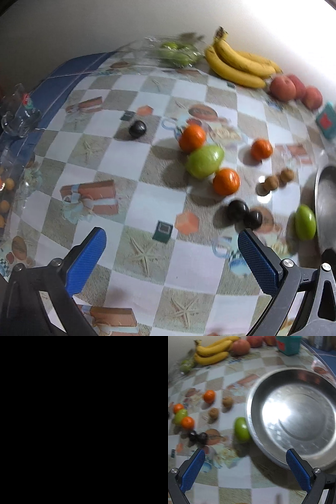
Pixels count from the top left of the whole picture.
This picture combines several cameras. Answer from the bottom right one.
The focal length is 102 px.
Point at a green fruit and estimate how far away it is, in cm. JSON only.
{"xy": [241, 429], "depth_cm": 17.3}
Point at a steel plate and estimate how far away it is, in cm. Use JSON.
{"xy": [300, 416], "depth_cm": 19.0}
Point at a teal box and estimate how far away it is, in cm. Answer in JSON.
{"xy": [288, 343], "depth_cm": 23.7}
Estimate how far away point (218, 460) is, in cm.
19.2
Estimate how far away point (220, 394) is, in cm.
26.9
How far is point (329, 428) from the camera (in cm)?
16.0
